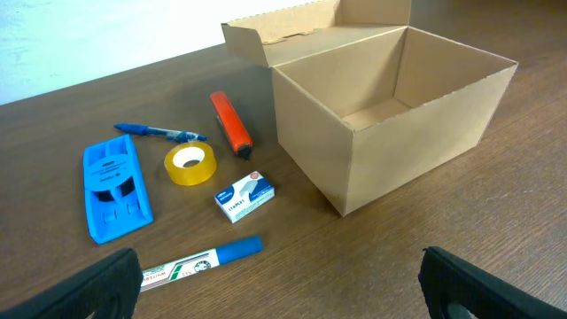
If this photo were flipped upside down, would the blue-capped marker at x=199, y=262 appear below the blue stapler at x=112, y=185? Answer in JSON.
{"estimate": "no"}

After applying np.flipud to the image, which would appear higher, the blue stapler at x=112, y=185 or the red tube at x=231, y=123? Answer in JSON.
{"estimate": "the blue stapler"}

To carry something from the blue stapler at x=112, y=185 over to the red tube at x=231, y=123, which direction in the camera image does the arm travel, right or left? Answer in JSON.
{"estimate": "right"}

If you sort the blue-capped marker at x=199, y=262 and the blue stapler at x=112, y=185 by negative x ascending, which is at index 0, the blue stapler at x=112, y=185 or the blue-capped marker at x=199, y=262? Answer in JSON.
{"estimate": "the blue-capped marker"}

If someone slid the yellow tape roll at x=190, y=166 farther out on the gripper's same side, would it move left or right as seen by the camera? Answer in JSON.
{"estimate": "left"}

